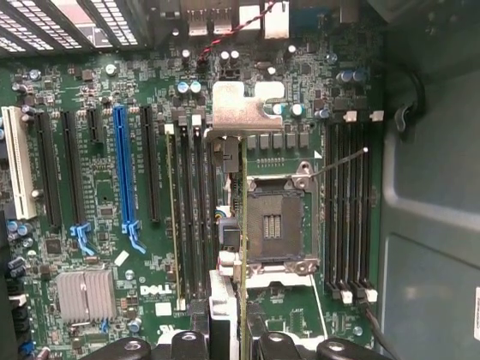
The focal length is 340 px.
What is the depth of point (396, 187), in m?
0.264
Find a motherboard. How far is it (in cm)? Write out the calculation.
Location: (124, 205)
Edges: (7, 221), (380, 179)
Size in the image = √((380 − 7)² + (221 − 179)²) = 375 px
Physical size ≈ 30.8 cm
Depth = focal length × physical size ÷ size in the image = 340 × 30.8 ÷ 375 = 27.9 cm
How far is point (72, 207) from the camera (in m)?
0.269
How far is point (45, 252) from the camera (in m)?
0.282
